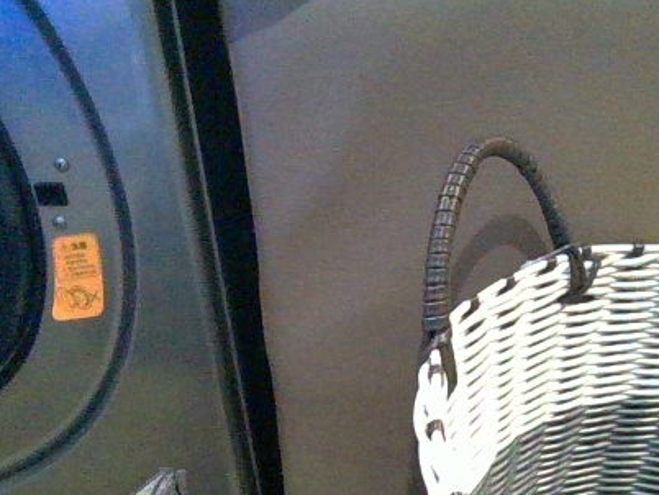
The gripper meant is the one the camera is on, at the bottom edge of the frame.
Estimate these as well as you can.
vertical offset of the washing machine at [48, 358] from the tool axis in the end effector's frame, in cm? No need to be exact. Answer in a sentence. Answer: The gripper should go 18 cm down.
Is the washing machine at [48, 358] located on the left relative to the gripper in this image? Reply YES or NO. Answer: YES
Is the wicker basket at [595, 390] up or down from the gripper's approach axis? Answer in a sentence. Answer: Move the gripper down.
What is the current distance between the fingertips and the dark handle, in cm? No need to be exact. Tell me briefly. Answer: 26 cm.
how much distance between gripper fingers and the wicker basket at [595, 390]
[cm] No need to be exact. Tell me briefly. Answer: Approximately 39 cm.
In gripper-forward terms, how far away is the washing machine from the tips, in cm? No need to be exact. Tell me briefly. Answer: Still 32 cm.
